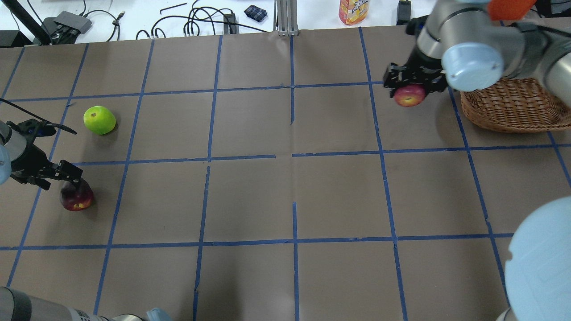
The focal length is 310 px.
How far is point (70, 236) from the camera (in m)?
0.827
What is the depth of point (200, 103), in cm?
98.1
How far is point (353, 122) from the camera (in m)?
0.915
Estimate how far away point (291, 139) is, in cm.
90.6
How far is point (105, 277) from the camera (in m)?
0.773
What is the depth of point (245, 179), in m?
0.864
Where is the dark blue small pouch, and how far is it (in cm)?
(258, 14), 120.6 cm
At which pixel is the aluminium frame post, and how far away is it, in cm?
(287, 10), 97.6 cm
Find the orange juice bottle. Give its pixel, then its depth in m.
(350, 12), 1.166 m
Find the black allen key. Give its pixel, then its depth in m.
(180, 5), 1.284 m
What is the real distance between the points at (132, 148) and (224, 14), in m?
0.640
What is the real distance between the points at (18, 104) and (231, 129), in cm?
72.8
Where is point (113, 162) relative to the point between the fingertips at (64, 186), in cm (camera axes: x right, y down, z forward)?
7.9, -6.3, 9.0
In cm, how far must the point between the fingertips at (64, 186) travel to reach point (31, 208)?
14.9
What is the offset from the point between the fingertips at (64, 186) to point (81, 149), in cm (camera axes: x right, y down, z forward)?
-3.3, -10.0, 11.5
